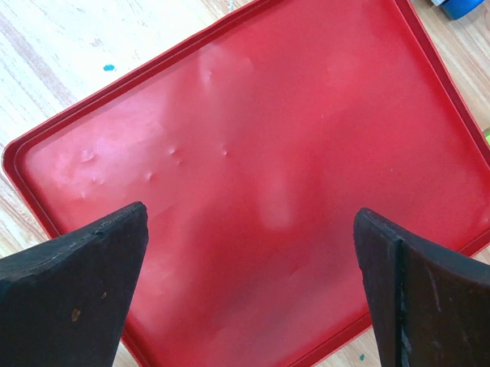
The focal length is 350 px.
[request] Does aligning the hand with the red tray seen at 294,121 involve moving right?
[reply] Yep.
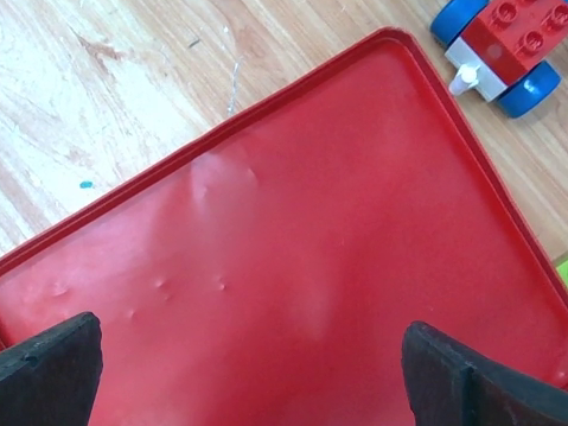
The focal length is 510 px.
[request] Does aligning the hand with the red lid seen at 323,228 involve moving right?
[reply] Yep.
